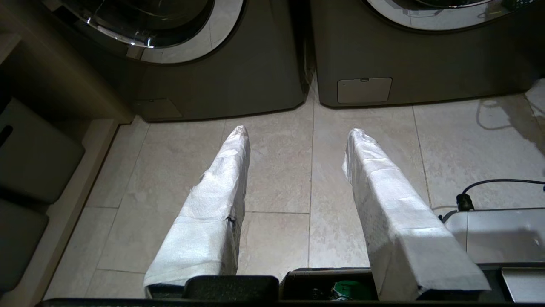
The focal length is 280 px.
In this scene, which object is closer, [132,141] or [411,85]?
[411,85]

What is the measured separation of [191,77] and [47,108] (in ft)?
2.368

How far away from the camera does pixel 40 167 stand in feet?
3.175

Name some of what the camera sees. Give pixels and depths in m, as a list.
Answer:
- floor tiles (276,178): 0.939 m

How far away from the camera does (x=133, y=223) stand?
0.977 metres

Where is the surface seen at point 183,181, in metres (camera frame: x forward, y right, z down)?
(1.013, -0.311, 0.095)

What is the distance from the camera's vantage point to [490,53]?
2.485ft

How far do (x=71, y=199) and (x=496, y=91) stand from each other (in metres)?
1.502

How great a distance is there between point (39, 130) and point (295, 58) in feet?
2.916

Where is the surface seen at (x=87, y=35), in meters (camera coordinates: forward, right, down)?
(0.789, -0.510, -0.334)

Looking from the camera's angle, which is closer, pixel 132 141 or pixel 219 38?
pixel 219 38

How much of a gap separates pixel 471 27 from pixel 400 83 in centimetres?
22.3

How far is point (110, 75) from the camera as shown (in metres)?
0.945

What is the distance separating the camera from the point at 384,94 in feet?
2.997

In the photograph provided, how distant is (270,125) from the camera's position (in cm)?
105.2

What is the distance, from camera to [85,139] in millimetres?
1165

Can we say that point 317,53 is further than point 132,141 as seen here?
No

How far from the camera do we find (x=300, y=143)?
0.984 meters
